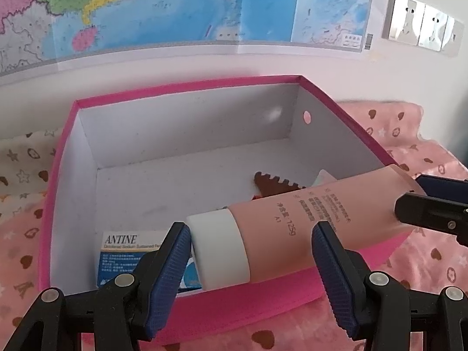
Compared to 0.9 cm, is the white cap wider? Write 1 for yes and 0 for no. 1
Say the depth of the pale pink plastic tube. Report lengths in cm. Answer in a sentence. It's about 12.2 cm away.
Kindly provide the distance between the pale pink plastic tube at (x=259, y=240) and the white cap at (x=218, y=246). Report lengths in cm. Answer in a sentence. I'd say 1.9 cm.
